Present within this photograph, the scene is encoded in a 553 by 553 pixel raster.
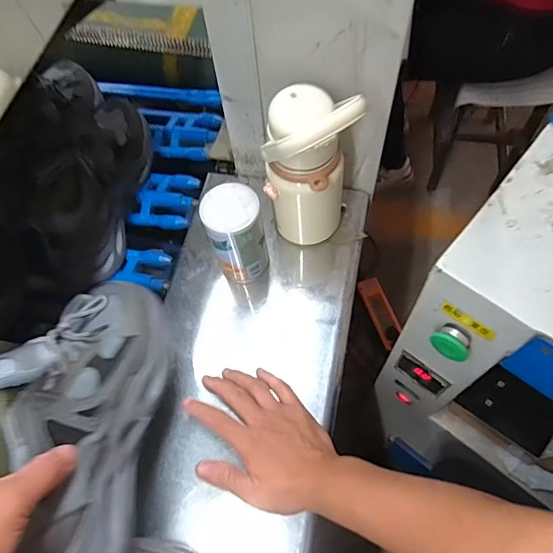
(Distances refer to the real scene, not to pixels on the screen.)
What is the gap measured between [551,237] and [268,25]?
1.104 feet

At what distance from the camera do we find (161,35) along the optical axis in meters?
0.913

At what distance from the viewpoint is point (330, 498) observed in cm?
41.7

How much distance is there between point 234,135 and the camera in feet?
2.001

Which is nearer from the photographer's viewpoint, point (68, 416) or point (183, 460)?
point (68, 416)

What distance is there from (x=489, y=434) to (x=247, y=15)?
2.106ft

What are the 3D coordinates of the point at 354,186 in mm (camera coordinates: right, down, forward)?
(109, -125, 646)

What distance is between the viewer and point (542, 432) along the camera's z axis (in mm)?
664

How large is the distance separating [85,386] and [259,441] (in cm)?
17.9

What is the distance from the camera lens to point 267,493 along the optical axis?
435mm

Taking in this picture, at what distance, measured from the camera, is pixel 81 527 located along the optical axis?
358mm

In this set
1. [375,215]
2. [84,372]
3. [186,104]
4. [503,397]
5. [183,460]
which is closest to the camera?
[84,372]

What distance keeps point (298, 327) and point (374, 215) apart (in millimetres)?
556

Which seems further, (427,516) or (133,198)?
(133,198)

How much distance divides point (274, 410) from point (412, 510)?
0.175 meters

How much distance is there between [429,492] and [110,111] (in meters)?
0.646

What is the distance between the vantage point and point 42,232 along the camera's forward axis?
556mm

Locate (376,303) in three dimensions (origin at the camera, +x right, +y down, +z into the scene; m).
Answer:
(0.281, 0.076, 1.308)

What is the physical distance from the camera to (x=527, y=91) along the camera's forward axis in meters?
1.018

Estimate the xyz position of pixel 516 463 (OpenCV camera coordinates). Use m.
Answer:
(0.350, 0.272, 0.678)

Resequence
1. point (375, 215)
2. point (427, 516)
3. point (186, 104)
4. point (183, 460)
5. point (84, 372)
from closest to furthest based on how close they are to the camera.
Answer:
1. point (427, 516)
2. point (84, 372)
3. point (183, 460)
4. point (186, 104)
5. point (375, 215)

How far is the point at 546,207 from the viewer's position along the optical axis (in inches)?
17.37

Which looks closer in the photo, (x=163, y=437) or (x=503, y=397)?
(x=163, y=437)
